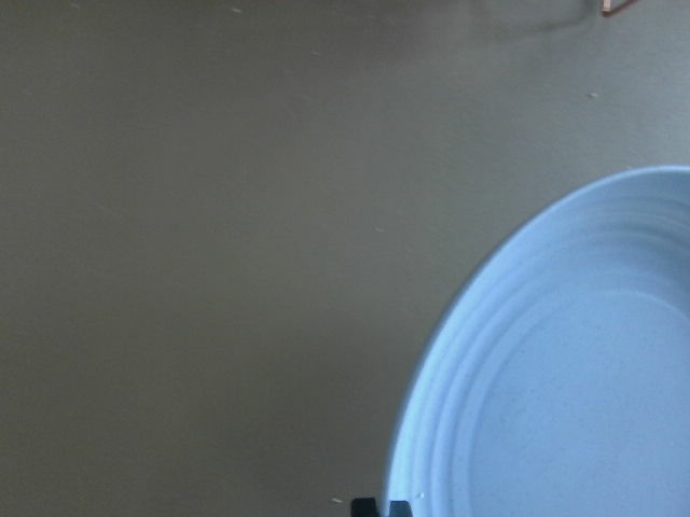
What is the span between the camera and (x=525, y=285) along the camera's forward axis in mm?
167

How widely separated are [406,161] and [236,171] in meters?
0.084

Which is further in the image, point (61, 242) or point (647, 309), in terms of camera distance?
point (61, 242)

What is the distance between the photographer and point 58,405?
0.693 ft

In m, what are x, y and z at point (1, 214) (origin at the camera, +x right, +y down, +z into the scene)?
(-0.143, -0.019, 0.207)

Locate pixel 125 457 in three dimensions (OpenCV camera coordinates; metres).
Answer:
(-0.095, 0.085, 0.217)

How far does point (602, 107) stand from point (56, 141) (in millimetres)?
277

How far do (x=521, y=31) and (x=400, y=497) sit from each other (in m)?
0.238

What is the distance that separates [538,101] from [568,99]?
19 mm

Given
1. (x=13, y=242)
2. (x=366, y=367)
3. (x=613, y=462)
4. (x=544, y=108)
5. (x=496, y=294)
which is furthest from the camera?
(x=544, y=108)

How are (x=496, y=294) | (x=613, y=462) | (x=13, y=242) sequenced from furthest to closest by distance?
(x=13, y=242)
(x=613, y=462)
(x=496, y=294)

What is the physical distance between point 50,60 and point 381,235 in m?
0.165

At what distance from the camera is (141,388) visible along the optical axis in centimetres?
21.9

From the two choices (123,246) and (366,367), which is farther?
(366,367)

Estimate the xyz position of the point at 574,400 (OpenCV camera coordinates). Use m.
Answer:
(0.082, 0.050, 0.180)

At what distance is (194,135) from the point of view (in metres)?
0.227

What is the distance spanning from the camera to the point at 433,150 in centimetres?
25.5

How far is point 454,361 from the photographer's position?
162mm

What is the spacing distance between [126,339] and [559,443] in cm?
17.8

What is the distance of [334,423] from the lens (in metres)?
0.242

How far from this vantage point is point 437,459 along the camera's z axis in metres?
0.165

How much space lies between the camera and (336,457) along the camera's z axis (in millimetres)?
243

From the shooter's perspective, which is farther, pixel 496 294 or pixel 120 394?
pixel 120 394
